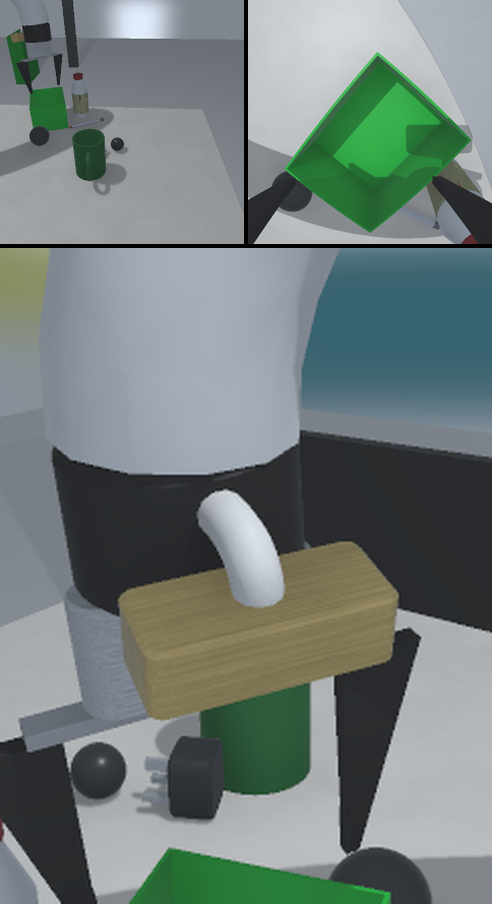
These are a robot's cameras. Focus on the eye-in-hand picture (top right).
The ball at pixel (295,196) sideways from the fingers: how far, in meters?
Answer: left: 0.080 meters
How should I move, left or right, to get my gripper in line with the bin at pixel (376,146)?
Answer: right
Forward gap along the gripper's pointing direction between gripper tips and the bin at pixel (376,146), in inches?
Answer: 4.4 inches
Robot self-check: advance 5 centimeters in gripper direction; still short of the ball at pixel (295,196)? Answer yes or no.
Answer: yes
